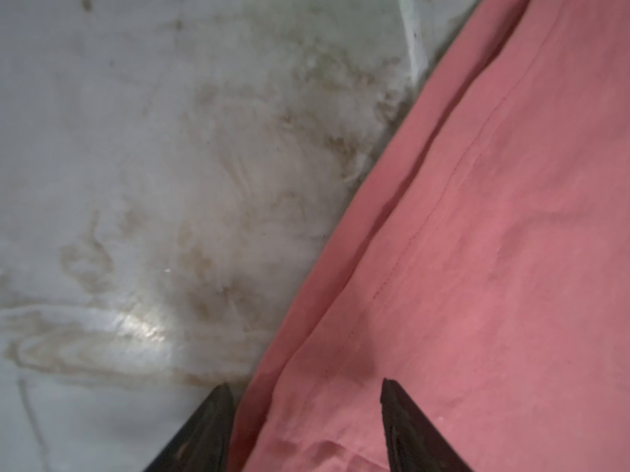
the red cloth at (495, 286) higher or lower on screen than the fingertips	higher
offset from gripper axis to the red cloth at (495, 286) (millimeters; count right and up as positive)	(79, 24)
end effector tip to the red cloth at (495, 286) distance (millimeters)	88
